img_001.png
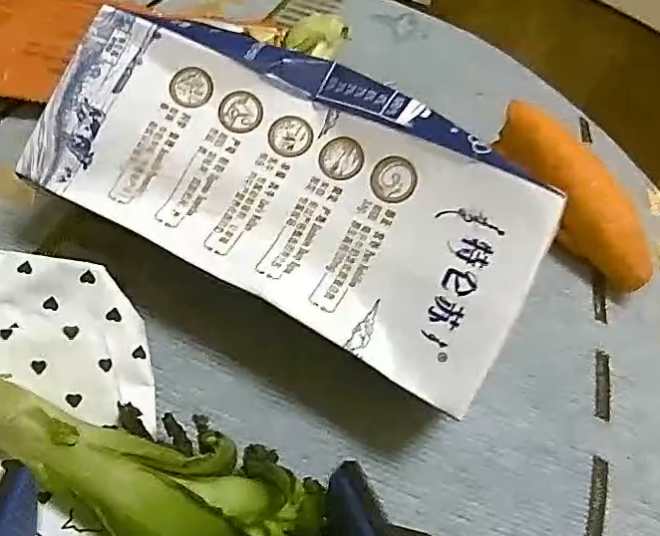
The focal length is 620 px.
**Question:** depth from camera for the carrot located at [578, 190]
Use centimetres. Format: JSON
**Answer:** {"value_cm": 20.6}

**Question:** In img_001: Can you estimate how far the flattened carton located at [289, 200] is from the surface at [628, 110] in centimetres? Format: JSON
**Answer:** {"value_cm": 34.8}

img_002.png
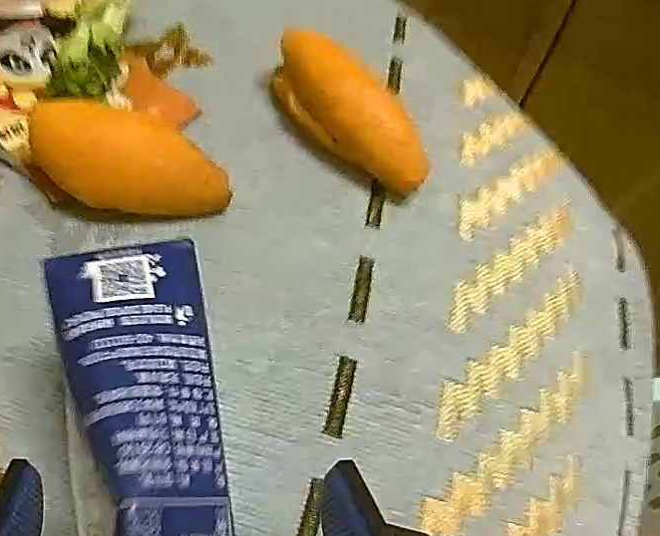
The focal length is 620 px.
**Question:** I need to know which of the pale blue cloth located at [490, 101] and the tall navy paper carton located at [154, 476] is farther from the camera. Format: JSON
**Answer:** {"value": "pale blue cloth"}

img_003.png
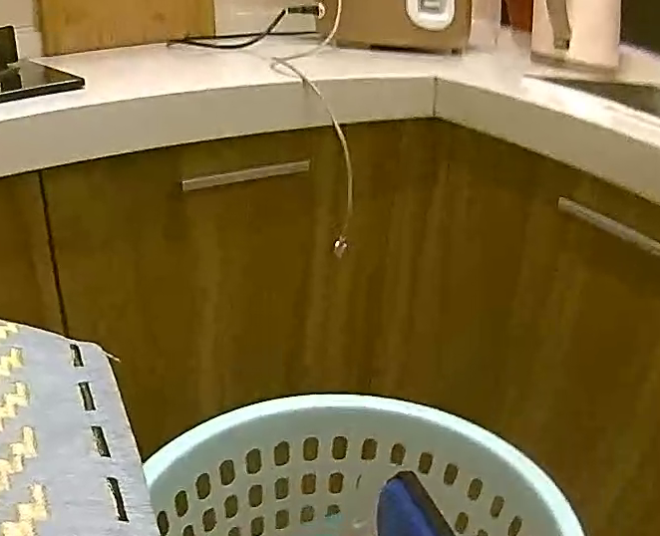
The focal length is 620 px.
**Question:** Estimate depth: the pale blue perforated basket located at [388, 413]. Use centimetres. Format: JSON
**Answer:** {"value_cm": 40.7}

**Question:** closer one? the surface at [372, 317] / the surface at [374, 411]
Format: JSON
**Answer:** {"value": "surface at [374, 411]"}

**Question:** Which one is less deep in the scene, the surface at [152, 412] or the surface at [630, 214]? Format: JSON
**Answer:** {"value": "surface at [630, 214]"}

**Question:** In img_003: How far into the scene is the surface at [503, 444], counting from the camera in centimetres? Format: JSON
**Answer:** {"value_cm": 37.5}

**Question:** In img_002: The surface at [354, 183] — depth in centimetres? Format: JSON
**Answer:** {"value_cm": 24.0}

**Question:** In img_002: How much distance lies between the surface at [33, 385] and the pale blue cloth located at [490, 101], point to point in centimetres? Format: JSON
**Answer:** {"value_cm": 24.0}

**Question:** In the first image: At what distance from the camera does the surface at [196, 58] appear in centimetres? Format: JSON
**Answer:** {"value_cm": 15.0}

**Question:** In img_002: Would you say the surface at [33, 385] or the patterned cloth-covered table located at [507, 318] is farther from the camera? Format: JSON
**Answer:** {"value": "patterned cloth-covered table located at [507, 318]"}

